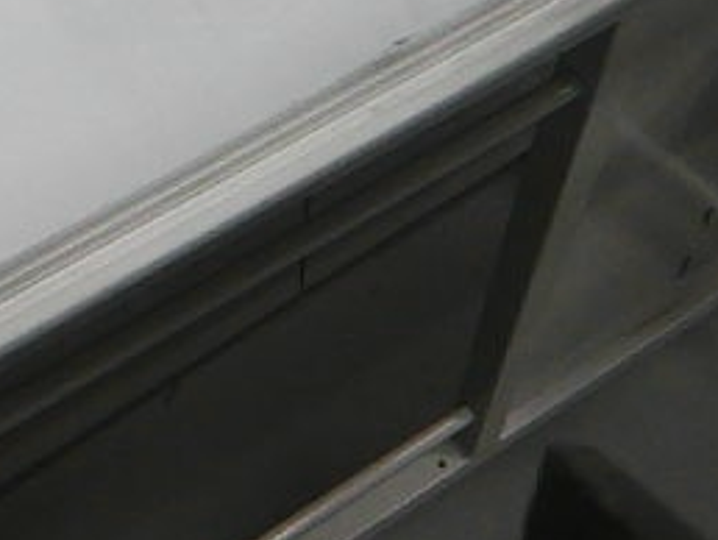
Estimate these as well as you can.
What depth would a depth sensor at the camera report for the spot at <157, 129>?
=> 31.0cm
What depth would a depth sensor at the camera report for the spot at <301, 112>?
=> 32.9cm
What depth would a depth sensor at the camera report for the spot at <708, 388>?
=> 129.6cm
What depth would a depth sensor at the camera report for the spot at <552, 109>?
=> 48.9cm
What depth would a depth sensor at the camera report for the spot at <711, 513>?
=> 123.3cm
What depth would a depth sensor at the camera report for the spot at <59, 79>?
=> 29.2cm
